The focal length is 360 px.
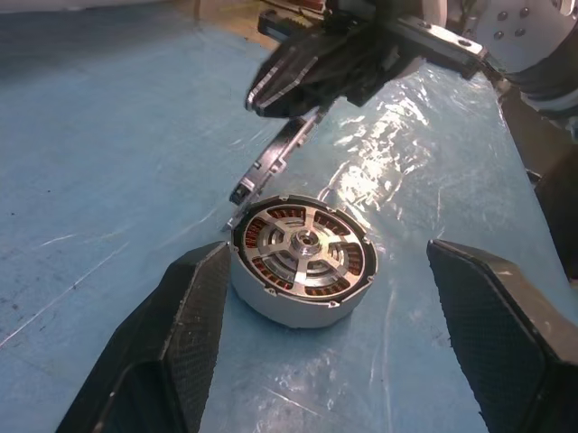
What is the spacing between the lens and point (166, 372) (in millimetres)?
61

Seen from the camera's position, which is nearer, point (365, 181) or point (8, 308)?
point (8, 308)

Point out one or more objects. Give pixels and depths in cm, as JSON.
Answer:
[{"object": "spoked rotor", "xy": [302, 242], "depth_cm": 21.8}, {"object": "lid", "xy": [281, 156], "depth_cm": 19.6}]

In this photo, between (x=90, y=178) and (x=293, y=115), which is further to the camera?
(x=90, y=178)

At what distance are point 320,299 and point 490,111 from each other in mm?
659

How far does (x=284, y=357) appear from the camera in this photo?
195 mm

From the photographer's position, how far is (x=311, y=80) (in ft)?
0.448

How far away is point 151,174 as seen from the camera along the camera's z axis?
29.0cm

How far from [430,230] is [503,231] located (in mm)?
87

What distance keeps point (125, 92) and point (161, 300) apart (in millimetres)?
383

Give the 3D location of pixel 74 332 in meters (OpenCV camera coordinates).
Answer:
(-0.110, 0.058, 0.179)

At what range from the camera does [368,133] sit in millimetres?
452

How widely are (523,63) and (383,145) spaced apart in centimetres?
19.7

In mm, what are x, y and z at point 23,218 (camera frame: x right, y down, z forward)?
(-171, 0, 225)

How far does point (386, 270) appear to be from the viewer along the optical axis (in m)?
0.267

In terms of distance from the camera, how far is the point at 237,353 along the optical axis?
0.191m

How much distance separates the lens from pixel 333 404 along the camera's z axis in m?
0.181

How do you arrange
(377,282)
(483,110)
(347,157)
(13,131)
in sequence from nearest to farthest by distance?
(377,282)
(13,131)
(347,157)
(483,110)
